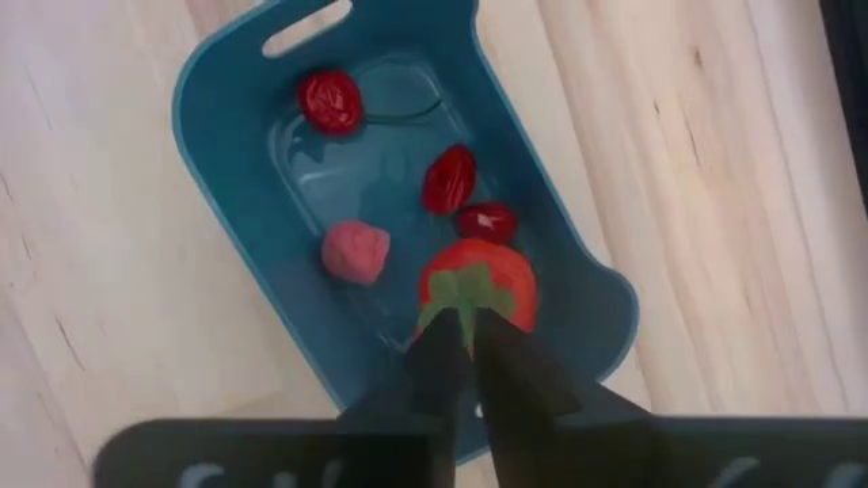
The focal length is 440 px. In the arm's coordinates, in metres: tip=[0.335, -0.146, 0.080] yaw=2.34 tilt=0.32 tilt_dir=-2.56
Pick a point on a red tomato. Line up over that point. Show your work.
Red tomato: at (450, 176)
Going straight down, the gripper lands at: (441, 278)
Error right in the picture ≈ 0.001 m
Error up in the picture ≈ 0.043 m
Picture right, in the arm's axes = (cos(yaw), sin(yaw)) = (cos(2.34), sin(2.34)) = (-0.696, 0.718)
Picture up, in the arm's axes = (-sin(yaw), cos(yaw)) = (-0.718, -0.696)
Move = error right × picture right + error up × picture up = 0.001 × (-0.696, 0.718) + 0.043 × (-0.718, -0.696) = (-0.032, -0.029) m
Target = tip + move = (0.335, -0.146) + (-0.032, -0.029) = (0.303, -0.175) m
Distance to move = √((-0.032)² + (-0.029)²) = 0.043 m
Lined up to begin with (within 0.02 m)? 0.043 ≥ 0.02, so no
